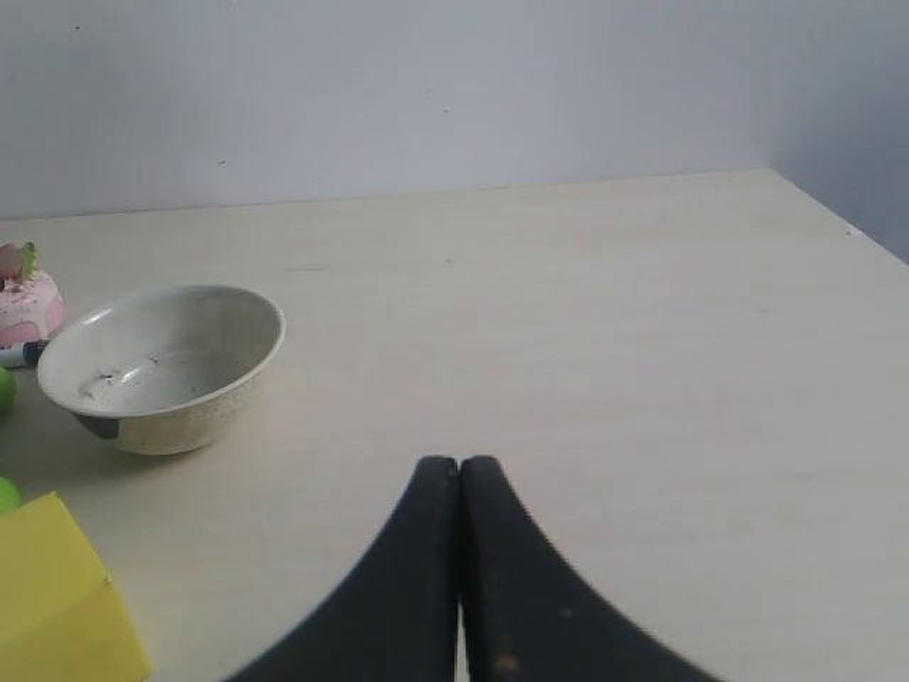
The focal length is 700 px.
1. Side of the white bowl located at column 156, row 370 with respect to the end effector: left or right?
left
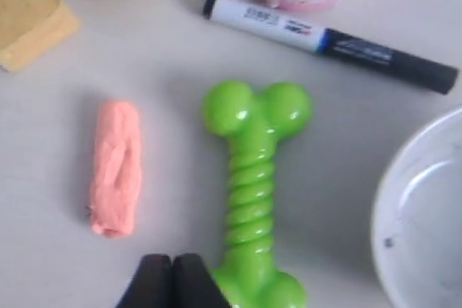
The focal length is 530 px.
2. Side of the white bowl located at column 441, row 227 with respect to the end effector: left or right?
right
